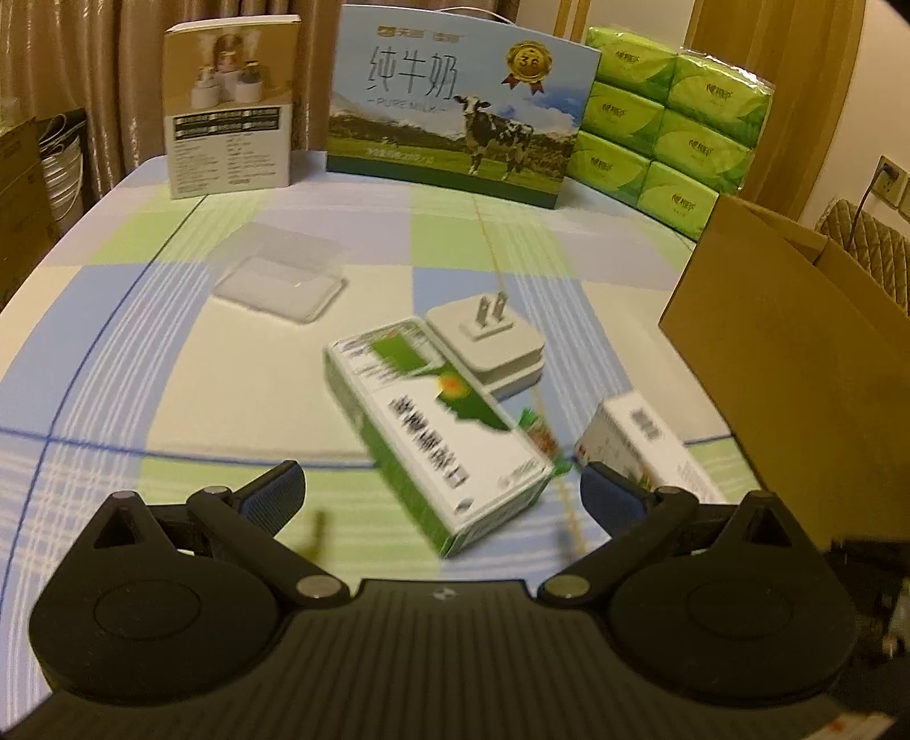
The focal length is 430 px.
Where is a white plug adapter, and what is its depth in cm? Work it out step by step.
Position in the image: (489, 342)
Edge pixels: (459, 300), (532, 384)
Size in the image = √((532 - 459)² + (384 - 300)²) = 111 px
True size ≈ 6.3 cm
Depth = focal length × true size / size in the image = 430 × 6.3 / 111 = 24.4 cm
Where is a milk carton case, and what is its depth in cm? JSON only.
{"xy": [455, 103], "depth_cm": 37.5}
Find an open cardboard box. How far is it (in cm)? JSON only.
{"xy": [797, 342], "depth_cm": 18.9}
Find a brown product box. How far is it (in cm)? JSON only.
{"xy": [228, 103], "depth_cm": 30.2}
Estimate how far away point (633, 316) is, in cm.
32.5
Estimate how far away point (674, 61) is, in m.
0.368
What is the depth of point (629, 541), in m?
0.072
